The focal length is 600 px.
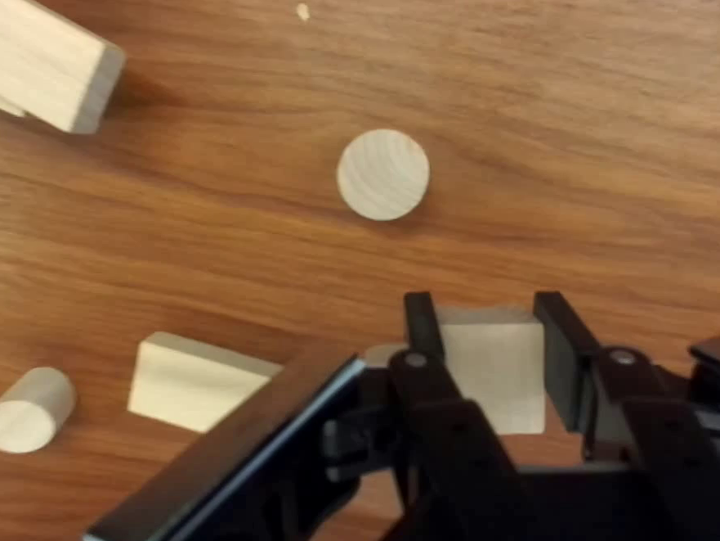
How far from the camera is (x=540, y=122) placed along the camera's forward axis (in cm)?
21.6

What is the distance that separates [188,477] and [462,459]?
4.1 centimetres

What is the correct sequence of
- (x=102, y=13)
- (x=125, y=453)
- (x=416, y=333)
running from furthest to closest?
(x=125, y=453) → (x=102, y=13) → (x=416, y=333)

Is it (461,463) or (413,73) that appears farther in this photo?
(413,73)

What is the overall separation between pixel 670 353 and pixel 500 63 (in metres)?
0.13

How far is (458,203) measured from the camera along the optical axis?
227 millimetres

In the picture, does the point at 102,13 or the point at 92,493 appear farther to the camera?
the point at 92,493

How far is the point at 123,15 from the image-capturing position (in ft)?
0.76

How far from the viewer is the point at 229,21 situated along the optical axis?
0.737 ft

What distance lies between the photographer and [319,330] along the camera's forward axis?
0.806 ft

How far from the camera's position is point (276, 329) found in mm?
248

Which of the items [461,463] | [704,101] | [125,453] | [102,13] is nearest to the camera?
[461,463]

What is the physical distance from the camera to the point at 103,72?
0.20 metres

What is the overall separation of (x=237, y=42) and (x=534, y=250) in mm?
137

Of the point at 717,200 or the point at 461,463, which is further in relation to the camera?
the point at 717,200

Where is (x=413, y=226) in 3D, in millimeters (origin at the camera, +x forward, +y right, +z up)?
(232, 21, 17)

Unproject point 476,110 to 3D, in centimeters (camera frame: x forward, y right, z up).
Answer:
(21.9, 4.3, 5.9)

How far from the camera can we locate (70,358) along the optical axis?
0.26m

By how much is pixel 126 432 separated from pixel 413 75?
19.3 centimetres

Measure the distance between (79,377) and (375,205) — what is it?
0.16m

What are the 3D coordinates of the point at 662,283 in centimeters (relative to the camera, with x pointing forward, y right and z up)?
(22.2, 11.5, -0.5)

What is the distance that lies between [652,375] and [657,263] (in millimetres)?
120

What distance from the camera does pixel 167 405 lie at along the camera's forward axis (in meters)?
0.24
